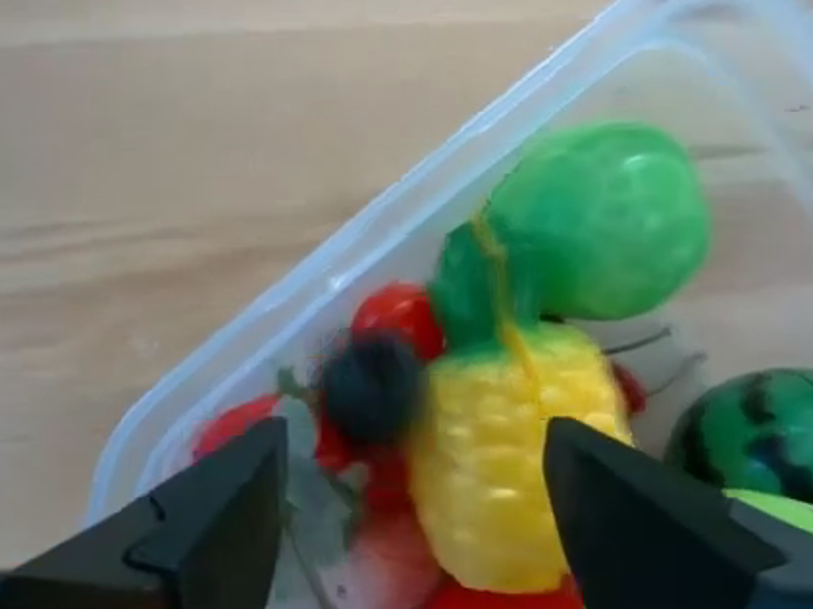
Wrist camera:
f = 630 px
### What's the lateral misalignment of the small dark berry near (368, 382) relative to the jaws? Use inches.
Left: 0.4 in

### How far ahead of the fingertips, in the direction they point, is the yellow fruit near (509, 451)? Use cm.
0.8 cm

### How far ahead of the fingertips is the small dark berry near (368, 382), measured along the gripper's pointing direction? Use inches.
0.7 in

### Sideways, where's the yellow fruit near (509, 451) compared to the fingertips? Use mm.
Right: 16 mm

